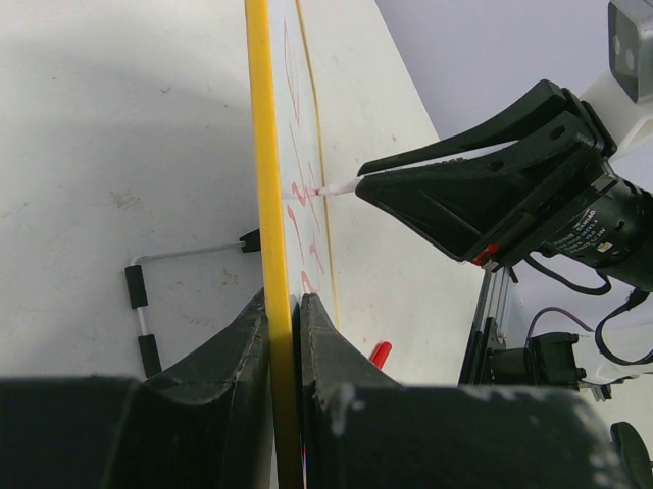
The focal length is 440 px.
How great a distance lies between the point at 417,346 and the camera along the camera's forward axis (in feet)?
1.826

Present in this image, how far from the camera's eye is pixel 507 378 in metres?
0.687

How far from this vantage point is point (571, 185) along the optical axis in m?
0.239

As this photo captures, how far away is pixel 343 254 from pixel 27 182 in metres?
0.302

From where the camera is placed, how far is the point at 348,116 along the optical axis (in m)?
0.560

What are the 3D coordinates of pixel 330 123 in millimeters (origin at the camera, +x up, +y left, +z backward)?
(141, -4, -520)

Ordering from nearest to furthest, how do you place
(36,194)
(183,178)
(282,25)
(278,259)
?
1. (278,259)
2. (282,25)
3. (36,194)
4. (183,178)

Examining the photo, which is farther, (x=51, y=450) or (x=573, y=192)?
(x=573, y=192)

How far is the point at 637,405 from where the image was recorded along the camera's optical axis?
2475 mm

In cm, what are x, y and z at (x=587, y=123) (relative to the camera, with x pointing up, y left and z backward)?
(6.2, -13.3, -23.1)

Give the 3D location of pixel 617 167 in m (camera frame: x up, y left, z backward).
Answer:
(0.129, -0.489, -0.760)

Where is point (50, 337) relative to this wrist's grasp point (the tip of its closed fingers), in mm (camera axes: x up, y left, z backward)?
(-32, 137, -81)

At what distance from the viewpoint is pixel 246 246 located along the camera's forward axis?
1.186ft

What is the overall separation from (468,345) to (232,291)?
18.63 inches

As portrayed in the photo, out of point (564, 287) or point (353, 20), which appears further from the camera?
point (564, 287)

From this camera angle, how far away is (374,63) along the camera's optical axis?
0.667 metres

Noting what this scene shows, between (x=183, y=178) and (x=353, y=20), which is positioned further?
(x=353, y=20)

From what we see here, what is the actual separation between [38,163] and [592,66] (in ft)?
2.537

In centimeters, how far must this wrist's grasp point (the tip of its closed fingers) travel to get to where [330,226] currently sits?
32.0

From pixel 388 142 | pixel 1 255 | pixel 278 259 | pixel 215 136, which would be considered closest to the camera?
pixel 278 259

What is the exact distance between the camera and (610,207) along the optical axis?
0.253 metres

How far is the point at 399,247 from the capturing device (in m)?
0.581

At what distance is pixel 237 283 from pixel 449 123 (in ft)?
2.046

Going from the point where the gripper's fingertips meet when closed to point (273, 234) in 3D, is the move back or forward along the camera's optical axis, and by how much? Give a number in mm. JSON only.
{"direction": "back", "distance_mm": 33}

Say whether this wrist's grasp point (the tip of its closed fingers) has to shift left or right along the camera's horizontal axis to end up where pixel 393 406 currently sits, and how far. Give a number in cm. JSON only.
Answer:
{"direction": "right", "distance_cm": 1.7}

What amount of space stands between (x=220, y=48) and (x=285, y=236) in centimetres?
34.3

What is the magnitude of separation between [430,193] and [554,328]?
0.854 meters
